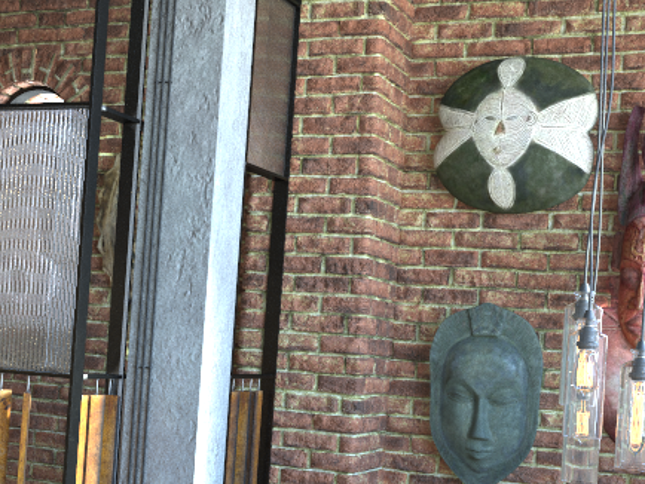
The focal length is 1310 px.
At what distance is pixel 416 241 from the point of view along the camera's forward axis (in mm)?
4704

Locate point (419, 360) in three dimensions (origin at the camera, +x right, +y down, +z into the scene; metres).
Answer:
(0.33, 0.41, 4.67)

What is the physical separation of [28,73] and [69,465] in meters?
2.57

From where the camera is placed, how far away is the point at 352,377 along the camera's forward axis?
4.36m

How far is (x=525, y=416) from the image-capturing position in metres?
4.48

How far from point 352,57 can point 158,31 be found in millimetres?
1181

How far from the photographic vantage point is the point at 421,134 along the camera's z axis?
475cm

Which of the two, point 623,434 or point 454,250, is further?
point 454,250

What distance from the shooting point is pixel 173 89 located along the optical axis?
337 centimetres

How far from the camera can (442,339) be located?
4565mm

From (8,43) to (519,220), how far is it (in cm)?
219

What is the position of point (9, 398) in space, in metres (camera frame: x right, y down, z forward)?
(-0.78, 0.39, 3.19)

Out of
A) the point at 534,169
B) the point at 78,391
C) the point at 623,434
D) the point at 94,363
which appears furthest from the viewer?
the point at 94,363

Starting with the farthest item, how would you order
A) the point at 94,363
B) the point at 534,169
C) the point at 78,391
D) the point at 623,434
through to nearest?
the point at 94,363, the point at 534,169, the point at 78,391, the point at 623,434

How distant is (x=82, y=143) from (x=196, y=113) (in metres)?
0.33

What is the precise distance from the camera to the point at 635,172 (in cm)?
444

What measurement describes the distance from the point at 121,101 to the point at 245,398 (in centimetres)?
150

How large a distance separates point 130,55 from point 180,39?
0.15 m

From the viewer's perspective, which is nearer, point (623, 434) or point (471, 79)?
point (623, 434)

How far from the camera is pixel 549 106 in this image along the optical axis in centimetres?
448

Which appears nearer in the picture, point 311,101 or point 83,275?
point 83,275

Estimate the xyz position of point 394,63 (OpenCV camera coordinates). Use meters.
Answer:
(0.23, -0.60, 4.58)

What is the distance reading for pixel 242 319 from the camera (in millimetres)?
4492
